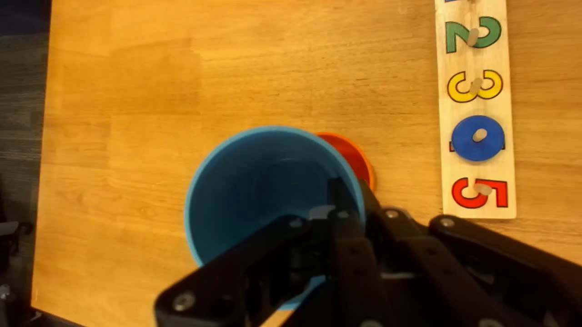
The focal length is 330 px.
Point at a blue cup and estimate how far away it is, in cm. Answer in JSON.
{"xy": [255, 190], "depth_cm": 20.7}
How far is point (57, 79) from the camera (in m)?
0.518
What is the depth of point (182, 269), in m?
0.405
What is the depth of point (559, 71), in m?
0.267
